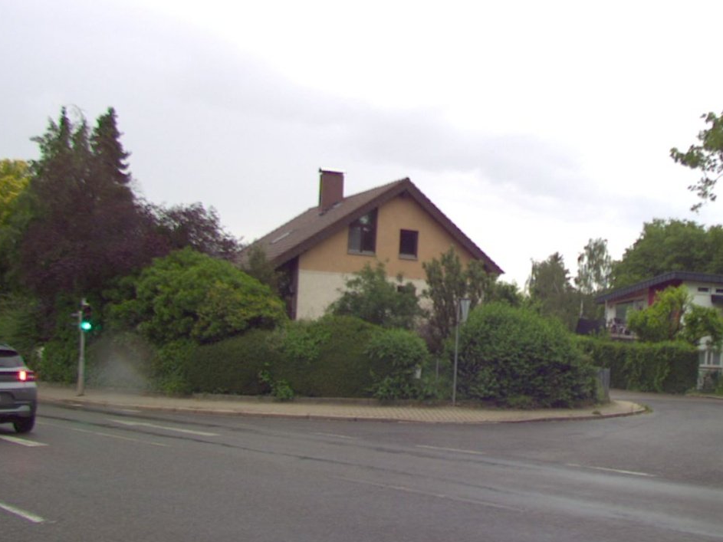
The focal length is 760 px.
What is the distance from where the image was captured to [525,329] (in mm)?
21821

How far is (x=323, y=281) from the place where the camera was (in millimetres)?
34476

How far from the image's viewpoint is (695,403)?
30.4m

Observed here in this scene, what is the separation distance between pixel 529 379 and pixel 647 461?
10387 mm

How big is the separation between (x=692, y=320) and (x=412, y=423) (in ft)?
69.9

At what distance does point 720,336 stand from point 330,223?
19.4 metres

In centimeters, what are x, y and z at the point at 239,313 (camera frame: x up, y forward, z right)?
(-127, 2360, -352)

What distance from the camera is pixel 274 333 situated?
24142mm

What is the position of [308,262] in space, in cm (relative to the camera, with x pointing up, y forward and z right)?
(31, 3429, -220)

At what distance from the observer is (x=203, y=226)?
31.9 metres

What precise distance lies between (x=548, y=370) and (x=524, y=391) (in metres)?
1.16

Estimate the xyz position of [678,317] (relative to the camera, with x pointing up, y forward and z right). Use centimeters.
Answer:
(-254, 4199, 1833)

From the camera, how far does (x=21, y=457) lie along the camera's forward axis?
11182 mm

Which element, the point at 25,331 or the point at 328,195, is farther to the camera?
the point at 328,195

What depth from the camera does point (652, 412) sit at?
2543 centimetres

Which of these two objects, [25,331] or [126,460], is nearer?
[126,460]

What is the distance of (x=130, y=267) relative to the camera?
2777 centimetres

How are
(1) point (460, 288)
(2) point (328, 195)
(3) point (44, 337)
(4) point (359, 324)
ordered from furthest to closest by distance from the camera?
(2) point (328, 195), (3) point (44, 337), (1) point (460, 288), (4) point (359, 324)

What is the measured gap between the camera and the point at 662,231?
2631 inches

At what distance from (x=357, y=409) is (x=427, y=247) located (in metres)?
16.7

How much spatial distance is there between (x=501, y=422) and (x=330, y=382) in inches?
193

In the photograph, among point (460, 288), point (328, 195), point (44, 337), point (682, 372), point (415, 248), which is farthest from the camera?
point (328, 195)

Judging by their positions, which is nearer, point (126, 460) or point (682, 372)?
point (126, 460)
